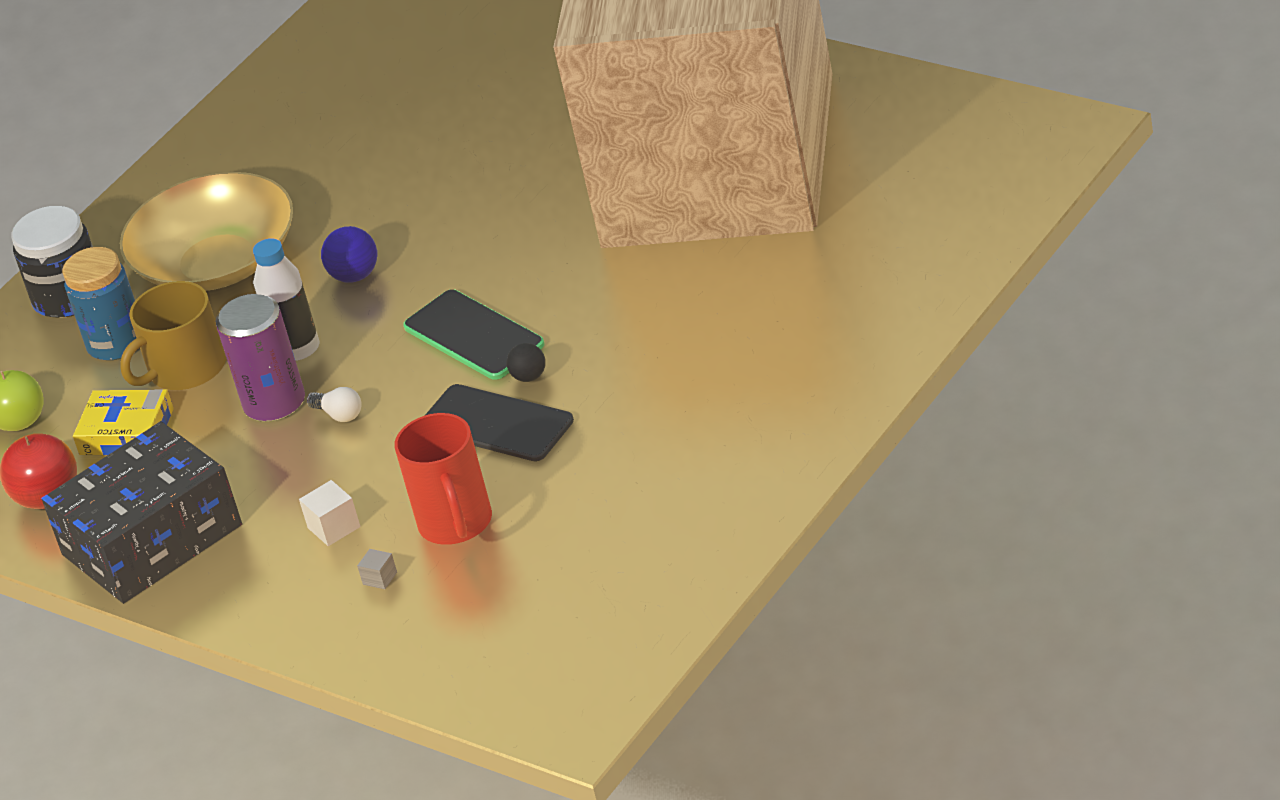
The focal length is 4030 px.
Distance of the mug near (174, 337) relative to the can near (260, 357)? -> Around 0.13 m
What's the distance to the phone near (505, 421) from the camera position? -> Around 4.05 m
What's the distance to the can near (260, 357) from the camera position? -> Around 4.07 m
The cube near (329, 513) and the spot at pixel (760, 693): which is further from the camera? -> The spot at pixel (760, 693)
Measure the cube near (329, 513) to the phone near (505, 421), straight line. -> Around 0.22 m
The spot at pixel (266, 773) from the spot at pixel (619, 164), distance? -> Around 1.00 m
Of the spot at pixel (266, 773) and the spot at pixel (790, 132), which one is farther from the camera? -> The spot at pixel (266, 773)
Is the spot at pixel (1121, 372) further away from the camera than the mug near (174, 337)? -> Yes
